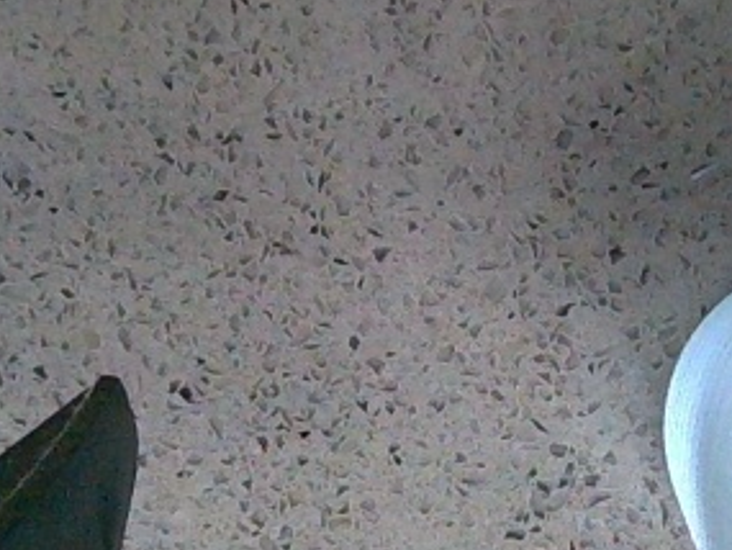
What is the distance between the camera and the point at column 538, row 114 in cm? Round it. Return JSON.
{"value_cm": 18}
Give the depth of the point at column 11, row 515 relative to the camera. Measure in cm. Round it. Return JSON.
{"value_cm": 8}
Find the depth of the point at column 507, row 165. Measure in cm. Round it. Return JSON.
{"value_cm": 18}
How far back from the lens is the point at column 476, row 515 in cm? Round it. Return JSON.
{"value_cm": 18}
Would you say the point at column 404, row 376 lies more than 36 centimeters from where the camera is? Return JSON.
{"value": false}
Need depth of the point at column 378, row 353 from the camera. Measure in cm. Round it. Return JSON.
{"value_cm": 18}
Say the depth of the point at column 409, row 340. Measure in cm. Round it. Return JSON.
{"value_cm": 18}
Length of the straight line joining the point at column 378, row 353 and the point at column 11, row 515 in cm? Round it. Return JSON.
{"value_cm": 10}
